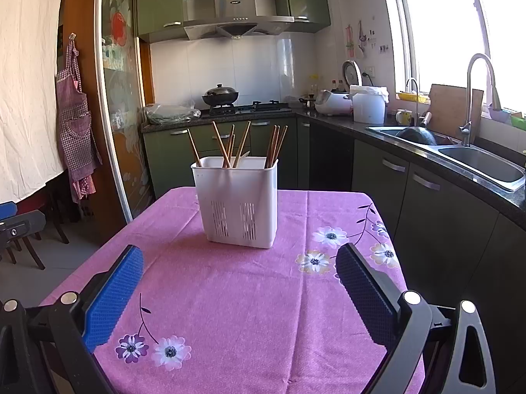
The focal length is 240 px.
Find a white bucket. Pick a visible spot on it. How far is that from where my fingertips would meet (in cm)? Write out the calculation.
Where the fingertips would meet: pixel (238, 248), depth ≈ 12.9 cm
White bucket: pixel (237, 200), depth ≈ 40.2 cm
Forward = object depth - fingertip depth = 40.2 - 12.9 = 27.3 cm
Right of the fingertips ≈ 0.1 cm
Down from the fingertips ≈ -0.6 cm
Distance = sqrt(forward^2 + right^2 + down^2) = sqrt(27.3^2 + 0.1^2 + (-0.6)^2) = 27.3 cm
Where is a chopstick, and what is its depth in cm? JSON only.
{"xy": [233, 167], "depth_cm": 41.1}
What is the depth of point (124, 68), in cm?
153.2
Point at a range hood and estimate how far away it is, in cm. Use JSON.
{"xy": [235, 19], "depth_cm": 162.5}
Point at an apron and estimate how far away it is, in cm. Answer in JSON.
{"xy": [80, 157], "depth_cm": 122.5}
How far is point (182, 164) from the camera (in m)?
1.963
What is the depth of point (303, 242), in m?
0.434
